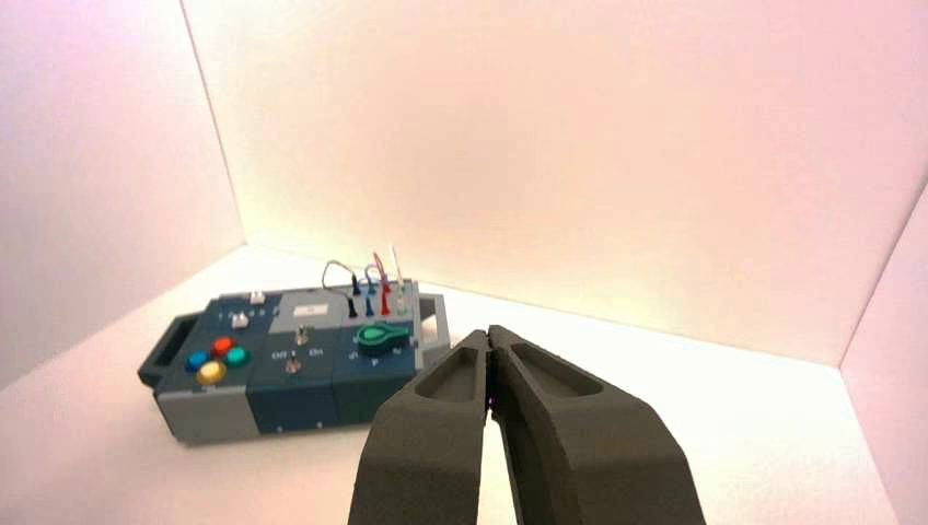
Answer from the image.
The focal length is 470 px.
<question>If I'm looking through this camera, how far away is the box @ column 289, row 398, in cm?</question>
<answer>about 55.2 centimetres</answer>
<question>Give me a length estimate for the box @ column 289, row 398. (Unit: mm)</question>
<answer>about 386 millimetres</answer>
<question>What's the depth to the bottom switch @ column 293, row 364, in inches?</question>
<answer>about 22.8 inches</answer>
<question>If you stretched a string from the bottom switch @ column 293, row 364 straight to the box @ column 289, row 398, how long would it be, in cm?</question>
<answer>about 4.4 centimetres</answer>
